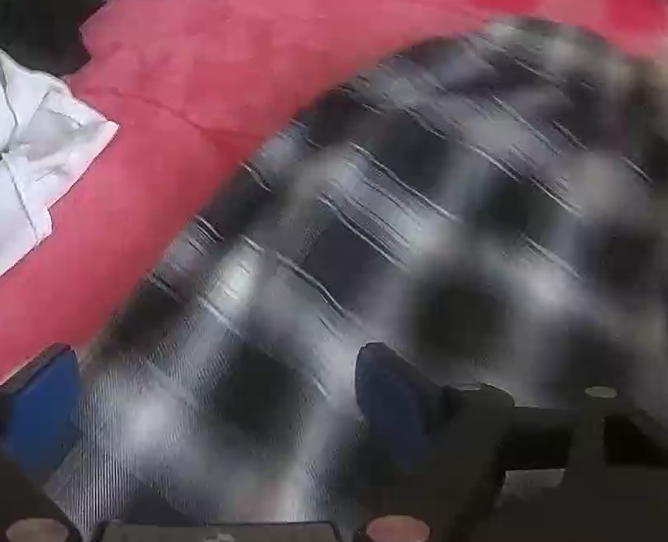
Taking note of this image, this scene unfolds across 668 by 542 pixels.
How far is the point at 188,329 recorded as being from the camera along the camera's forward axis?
23.7 centimetres

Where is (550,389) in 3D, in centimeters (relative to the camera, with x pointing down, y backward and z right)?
(4.6, -22.3, 8.3)

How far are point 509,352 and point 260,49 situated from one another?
0.22 meters

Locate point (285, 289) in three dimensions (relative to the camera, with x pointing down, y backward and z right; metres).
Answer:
(0.007, -0.246, -0.019)

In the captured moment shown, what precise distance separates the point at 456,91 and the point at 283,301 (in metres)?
0.13

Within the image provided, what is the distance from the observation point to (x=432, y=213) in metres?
0.26

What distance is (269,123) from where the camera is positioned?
30.6 centimetres

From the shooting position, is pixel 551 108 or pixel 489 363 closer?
pixel 489 363

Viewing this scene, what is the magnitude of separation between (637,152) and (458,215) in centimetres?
10.0

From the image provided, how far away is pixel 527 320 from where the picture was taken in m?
0.24

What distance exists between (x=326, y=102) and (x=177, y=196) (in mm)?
84

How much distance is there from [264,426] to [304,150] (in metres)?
0.12

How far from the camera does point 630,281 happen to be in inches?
9.55

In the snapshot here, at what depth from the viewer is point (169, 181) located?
0.947 ft

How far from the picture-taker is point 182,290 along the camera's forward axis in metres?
0.24

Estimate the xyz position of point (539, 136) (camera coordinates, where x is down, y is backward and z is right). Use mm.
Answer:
(-60, -275, 98)

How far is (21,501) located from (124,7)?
1.250 feet

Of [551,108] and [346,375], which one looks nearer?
[346,375]

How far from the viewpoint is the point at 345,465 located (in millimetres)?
215

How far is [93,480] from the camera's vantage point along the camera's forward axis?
0.21 metres
